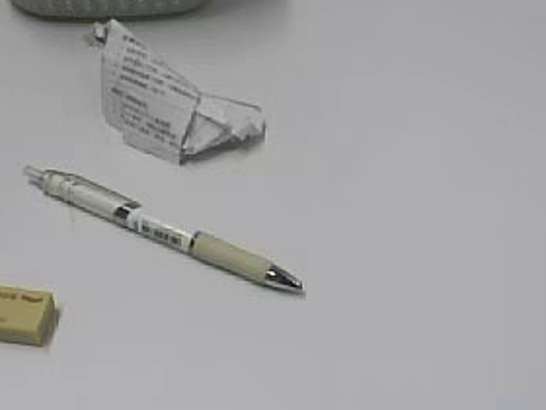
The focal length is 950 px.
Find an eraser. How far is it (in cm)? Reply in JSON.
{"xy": [6, 313], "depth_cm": 39.8}
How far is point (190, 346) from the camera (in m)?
0.406
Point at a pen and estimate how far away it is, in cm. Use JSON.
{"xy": [67, 186], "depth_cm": 44.7}
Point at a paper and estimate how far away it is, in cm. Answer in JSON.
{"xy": [166, 118], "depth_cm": 46.1}
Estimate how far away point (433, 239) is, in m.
0.451
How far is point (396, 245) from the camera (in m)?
0.448
